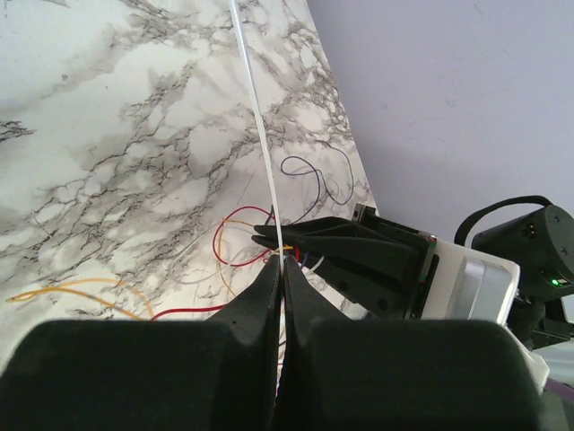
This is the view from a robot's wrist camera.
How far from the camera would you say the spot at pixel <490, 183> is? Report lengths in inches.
27.1 inches
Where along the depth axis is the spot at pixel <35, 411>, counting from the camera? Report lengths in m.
0.029 metres
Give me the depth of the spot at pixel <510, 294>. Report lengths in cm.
17.9 centimetres
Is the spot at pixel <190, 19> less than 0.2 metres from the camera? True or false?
False
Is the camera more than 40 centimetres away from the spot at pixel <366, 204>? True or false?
True
